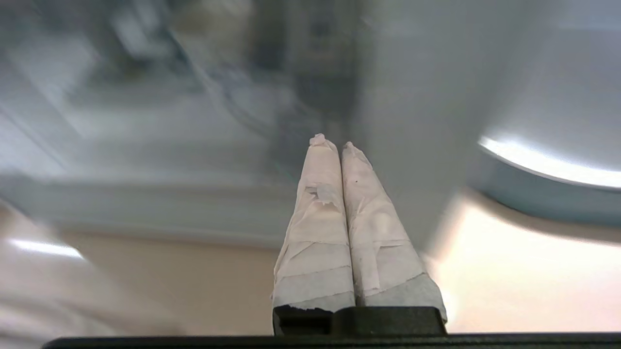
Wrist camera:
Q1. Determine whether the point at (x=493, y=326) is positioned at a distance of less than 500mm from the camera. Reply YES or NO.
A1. YES.

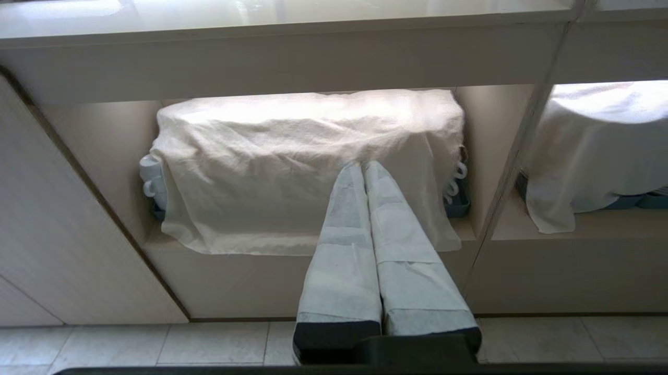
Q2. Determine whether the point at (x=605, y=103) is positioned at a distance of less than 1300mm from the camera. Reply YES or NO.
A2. YES.

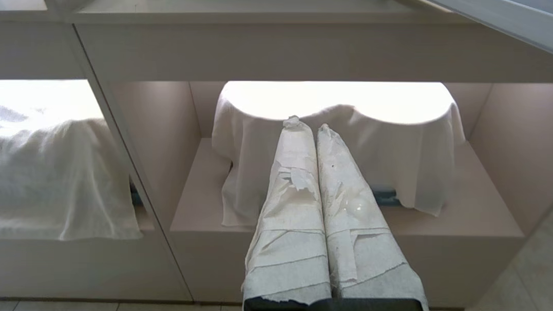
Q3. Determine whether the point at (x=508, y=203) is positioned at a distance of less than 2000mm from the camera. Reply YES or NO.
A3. YES.

